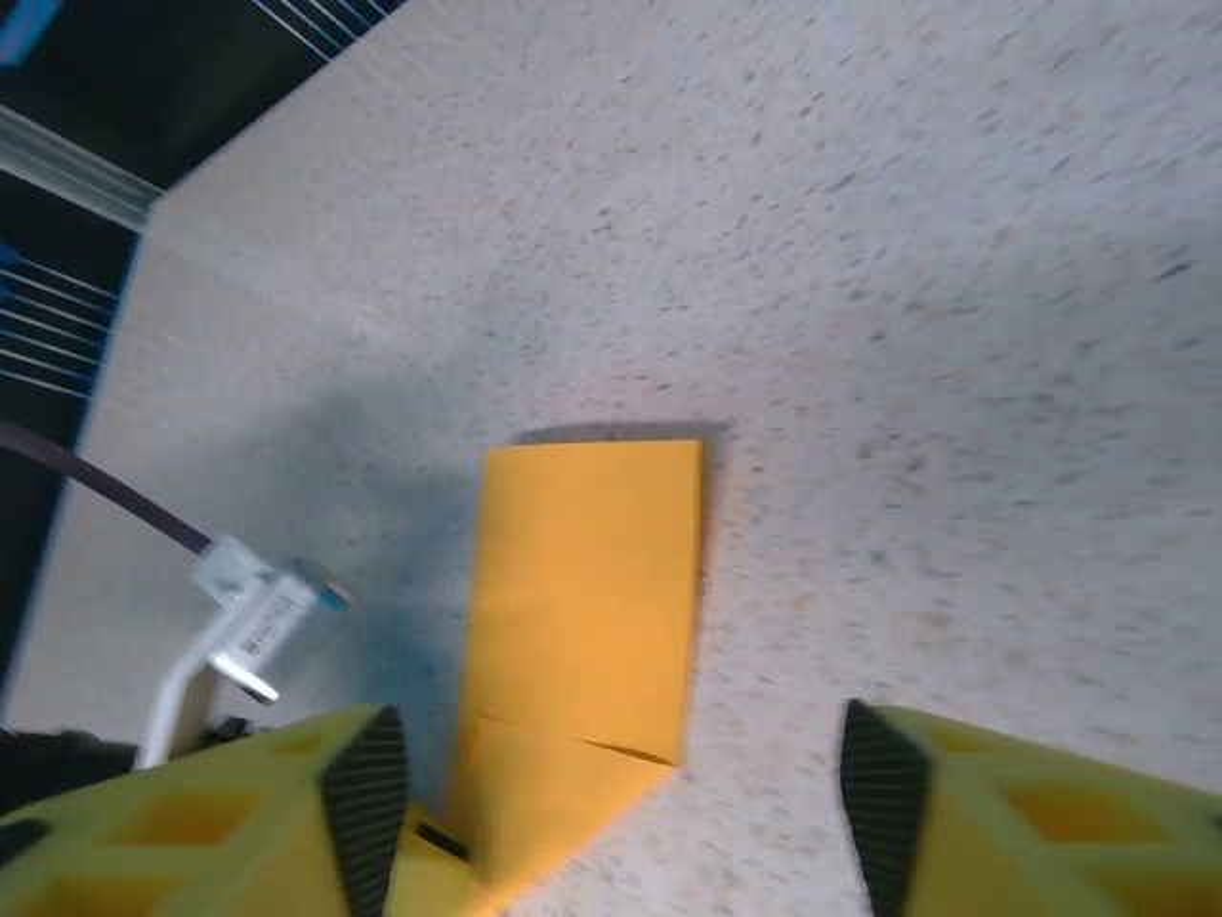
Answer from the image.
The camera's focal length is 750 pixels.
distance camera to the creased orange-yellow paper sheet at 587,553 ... 27 cm
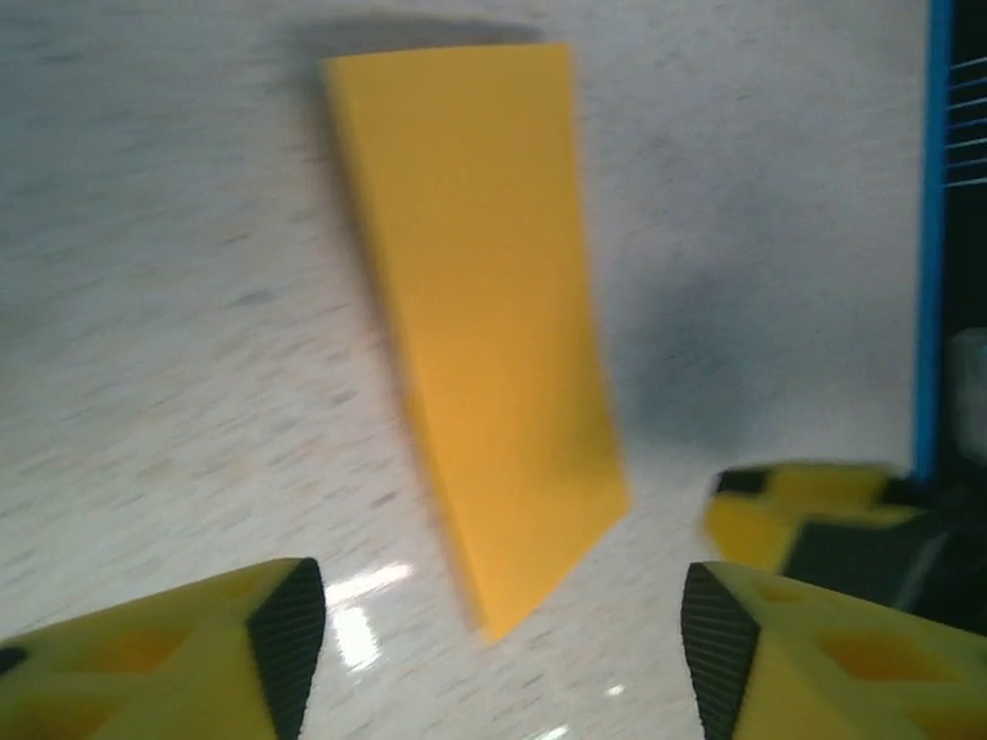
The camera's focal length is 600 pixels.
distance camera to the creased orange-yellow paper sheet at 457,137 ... 20 cm
